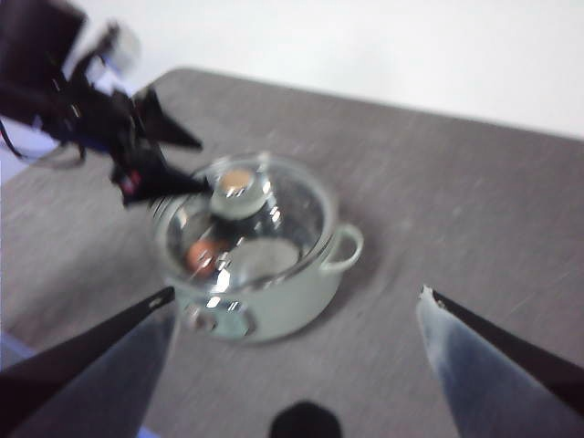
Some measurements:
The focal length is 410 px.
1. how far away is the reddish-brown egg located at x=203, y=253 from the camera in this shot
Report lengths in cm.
57.2 cm.
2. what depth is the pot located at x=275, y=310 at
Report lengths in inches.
18.6 in.
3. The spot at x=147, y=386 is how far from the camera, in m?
0.109 m.
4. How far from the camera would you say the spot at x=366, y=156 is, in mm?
785 mm.
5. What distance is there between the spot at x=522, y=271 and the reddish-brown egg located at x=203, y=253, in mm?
447 mm.
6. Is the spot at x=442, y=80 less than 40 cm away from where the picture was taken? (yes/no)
No.
